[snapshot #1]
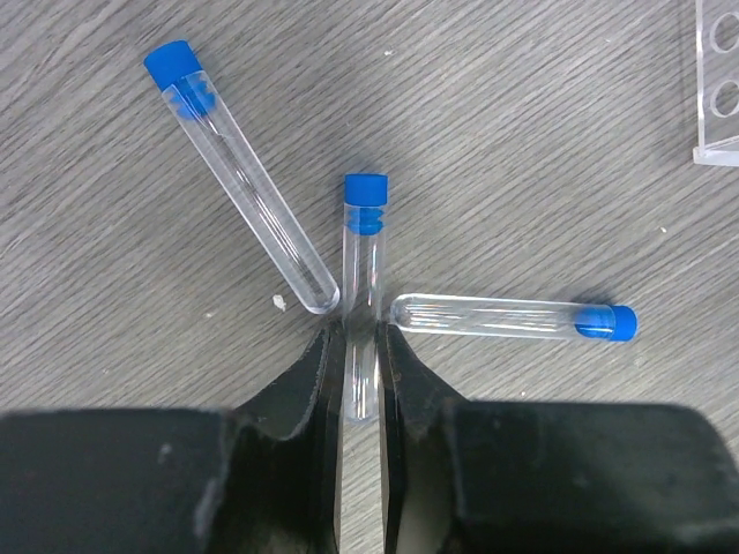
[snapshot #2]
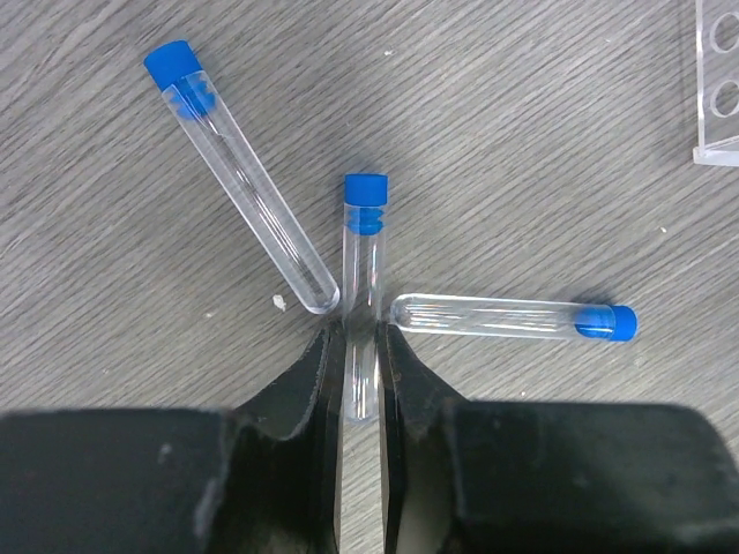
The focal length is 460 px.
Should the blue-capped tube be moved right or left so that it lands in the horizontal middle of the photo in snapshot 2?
right
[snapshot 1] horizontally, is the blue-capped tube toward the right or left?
left
